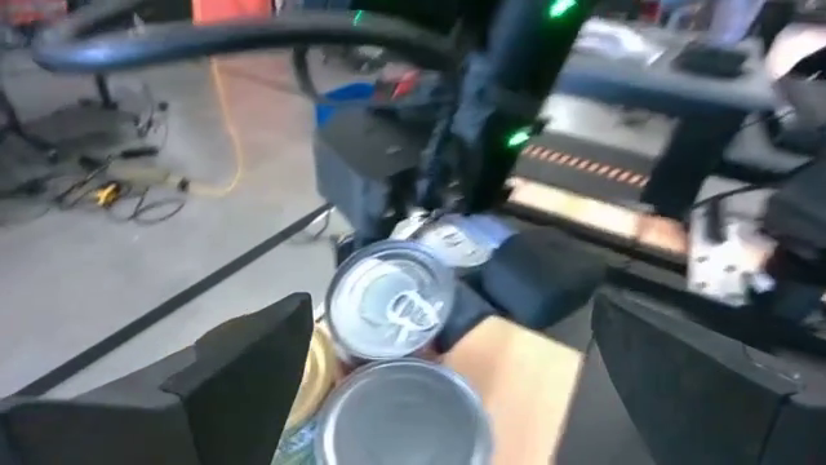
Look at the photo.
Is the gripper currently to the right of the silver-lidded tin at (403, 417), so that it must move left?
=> yes
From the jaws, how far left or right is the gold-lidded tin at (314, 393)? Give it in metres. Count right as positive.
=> -0.064
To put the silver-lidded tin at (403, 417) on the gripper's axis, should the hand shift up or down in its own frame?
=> down
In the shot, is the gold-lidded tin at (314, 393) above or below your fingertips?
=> below
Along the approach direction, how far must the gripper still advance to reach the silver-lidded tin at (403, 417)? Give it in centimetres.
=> 7.0
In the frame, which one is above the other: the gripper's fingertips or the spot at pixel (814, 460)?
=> the gripper's fingertips
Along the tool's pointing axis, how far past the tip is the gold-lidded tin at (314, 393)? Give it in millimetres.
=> 82
